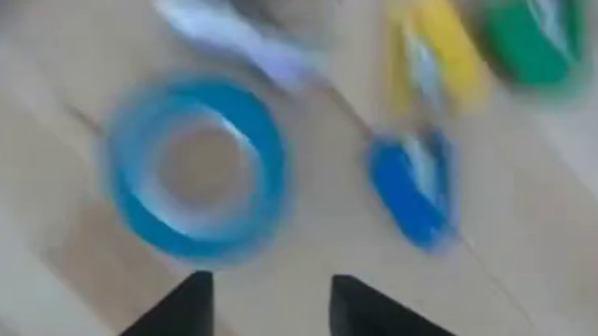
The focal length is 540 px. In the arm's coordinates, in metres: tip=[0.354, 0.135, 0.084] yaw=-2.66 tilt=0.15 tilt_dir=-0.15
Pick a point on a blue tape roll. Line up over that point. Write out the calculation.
Blue tape roll: pixel (193, 169)
Going straight down, the gripper lands at: (283, 197)
Offset right in the picture ≈ -0.034 m
Offset up in the picture ≈ 0.004 m
Picture right, in the arm's axes = (cos(yaw), sin(yaw)) = (cos(-2.66), sin(-2.66)) = (-0.886, -0.463)
Picture up, in the arm's axes = (-sin(yaw), cos(yaw)) = (0.463, -0.886)
Move = offset right × picture right + offset up × picture up = -0.034 × (-0.886, -0.463) + 0.004 × (0.463, -0.886) = (0.032, 0.012) m
Goal = tip + move = (0.354, 0.135) + (0.032, 0.012) = (0.386, 0.147) m
Length of the move = √(0.032² + 0.012²) = 0.034 m
Lined up already (within 0.02 m)? 0.034 ≥ 0.02, so no
